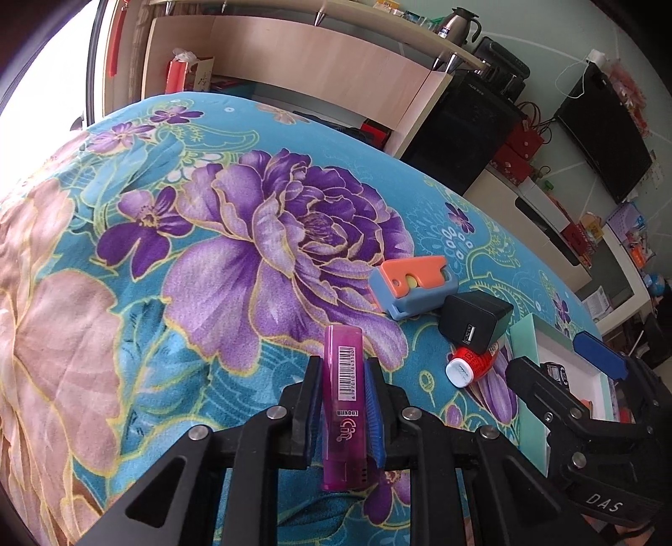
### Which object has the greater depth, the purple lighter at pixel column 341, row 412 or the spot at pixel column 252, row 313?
spot at pixel column 252, row 313

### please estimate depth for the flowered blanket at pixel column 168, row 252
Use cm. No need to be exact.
13

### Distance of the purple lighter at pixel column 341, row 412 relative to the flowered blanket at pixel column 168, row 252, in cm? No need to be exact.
13

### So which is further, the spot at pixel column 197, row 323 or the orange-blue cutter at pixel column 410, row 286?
orange-blue cutter at pixel column 410, row 286

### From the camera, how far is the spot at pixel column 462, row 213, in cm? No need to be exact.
29

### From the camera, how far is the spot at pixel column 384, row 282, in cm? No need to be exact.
16

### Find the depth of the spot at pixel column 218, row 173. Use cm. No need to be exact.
17

